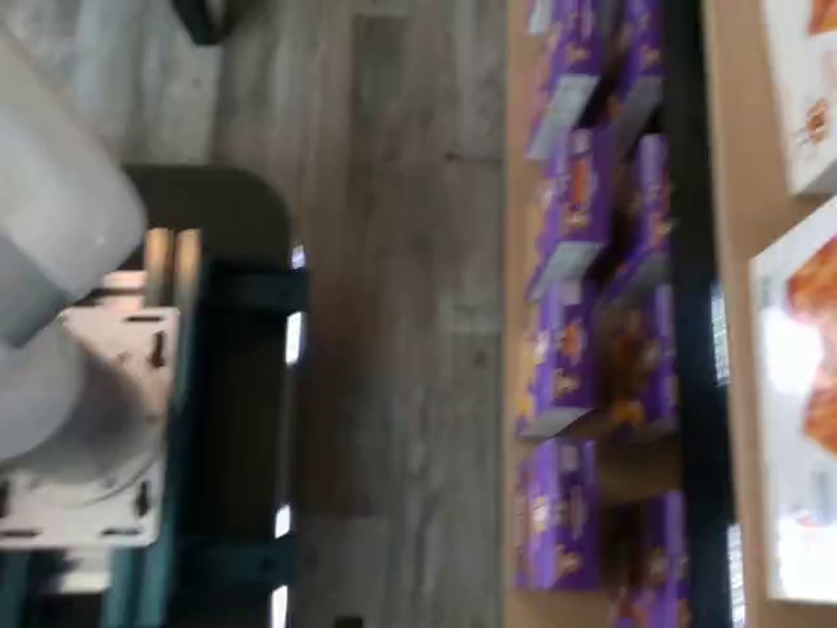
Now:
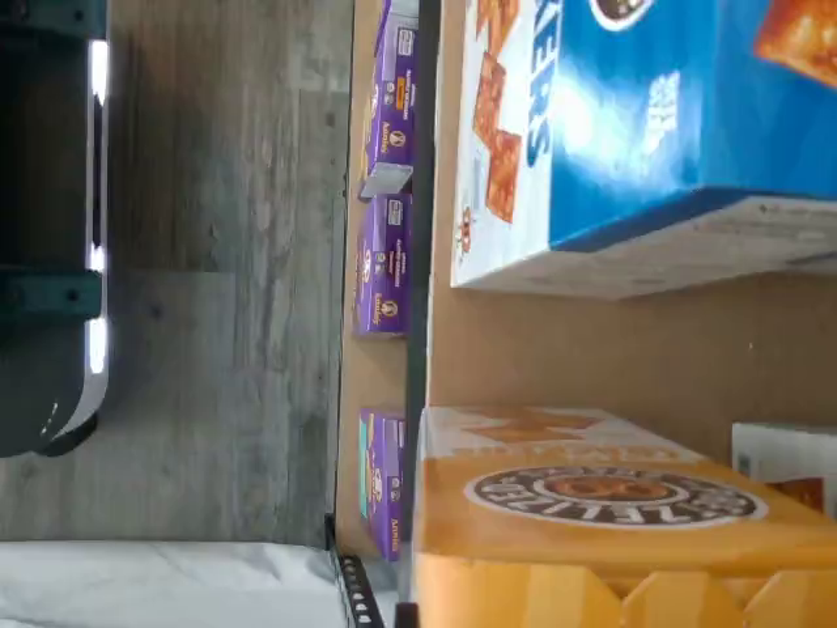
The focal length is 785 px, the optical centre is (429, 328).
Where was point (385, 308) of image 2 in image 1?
[567, 561]
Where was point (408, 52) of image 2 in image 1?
[575, 305]
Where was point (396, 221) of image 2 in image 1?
[574, 467]
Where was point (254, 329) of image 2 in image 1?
[408, 577]
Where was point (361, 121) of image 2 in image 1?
[516, 359]
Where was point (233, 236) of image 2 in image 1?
[387, 478]
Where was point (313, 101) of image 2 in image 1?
[462, 343]
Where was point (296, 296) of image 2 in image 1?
[450, 540]
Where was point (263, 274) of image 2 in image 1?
[416, 517]
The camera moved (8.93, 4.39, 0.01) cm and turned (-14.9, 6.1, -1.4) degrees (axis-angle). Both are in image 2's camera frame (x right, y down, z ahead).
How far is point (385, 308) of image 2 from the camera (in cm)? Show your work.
Match in image 1: (567, 561)
Lens distortion: small
Without the rotation = (567, 561) rotated by (14.9, -6.1, 1.4) degrees = (475, 351)
Parallax in x = 475 - 385 = 90 px
Pixels from centre = 475 - 429 = 46 px
Depth = (focal length * move right - pixels from centre * move ahead) / parallax = (785 * 8.93 - 46 * 0.01) / 90 = (7010.05 - 0.46) / 90 = 7009.59 / 90 = 77.9 cm
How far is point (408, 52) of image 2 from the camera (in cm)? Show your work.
Match in image 1: (575, 305)
Lens distortion: small
Without the rotation = (575, 305) rotated by (14.9, -6.1, 1.4) degrees = (497, 99)
Parallax in x = 497 - 408 = 89 px
Pixels from centre = 497 - 429 = 68 px
Depth = (focal length * move right - pixels from centre * move ahead) / parallax = (785 * 8.93 - 68 * 0.01) / 89 = (7010.05 - 0.68) / 89 = 7009.37 / 89 = 78.8 cm
